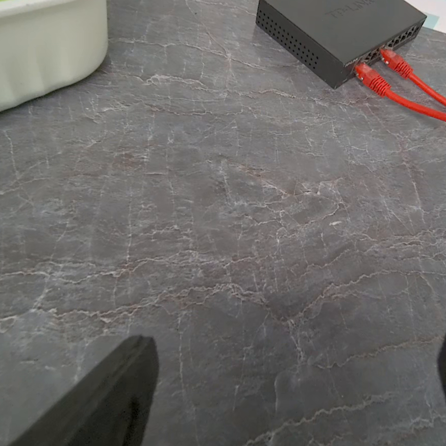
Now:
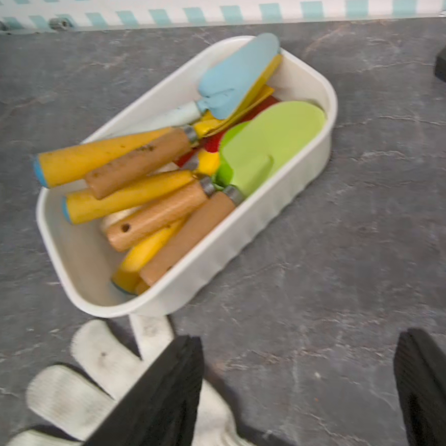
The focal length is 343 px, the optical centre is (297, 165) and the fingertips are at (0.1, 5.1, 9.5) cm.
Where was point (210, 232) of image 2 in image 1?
out of view
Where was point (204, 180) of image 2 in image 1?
out of view
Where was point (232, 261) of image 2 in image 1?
out of view
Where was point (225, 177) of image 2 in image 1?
out of view
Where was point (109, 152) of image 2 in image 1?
out of view
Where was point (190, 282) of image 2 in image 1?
out of view
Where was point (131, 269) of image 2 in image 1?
out of view
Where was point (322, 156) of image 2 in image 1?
[83, 51]
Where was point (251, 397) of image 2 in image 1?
out of view
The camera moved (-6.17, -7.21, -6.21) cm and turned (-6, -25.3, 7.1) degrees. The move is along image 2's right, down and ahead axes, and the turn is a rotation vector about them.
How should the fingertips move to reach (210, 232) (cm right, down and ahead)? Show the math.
In image 1: out of view, so can't triangulate
Depth ≈ 26.4 cm
Right of the camera ≈ -6.7 cm
Down from the camera ≈ 4.8 cm
From the fingertips = (right, down, depth) - fingertips = (-6.7, 4.8, 26.4) - (0.1, 5.1, 9.5) = (-6.8, -0.3, 16.9) cm
Between the fingers? no
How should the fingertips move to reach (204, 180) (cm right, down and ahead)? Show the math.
In image 1: out of view, so can't triangulate
Depth ≈ 28.8 cm
Right of the camera = (x - centre x) × depth / focal length = (204 - 297) × 28.8 / 343 = -7.8 cm
Down from the camera = (y - centre y) × depth / focal length = (180 - 165) × 28.8 / 343 = 1.3 cm
From the fingertips = (right, down, depth) - fingertips = (-7.8, 1.3, 28.8) - (0.1, 5.1, 9.5) = (-7.9, -3.8, 19.3) cm
Between the fingers? no
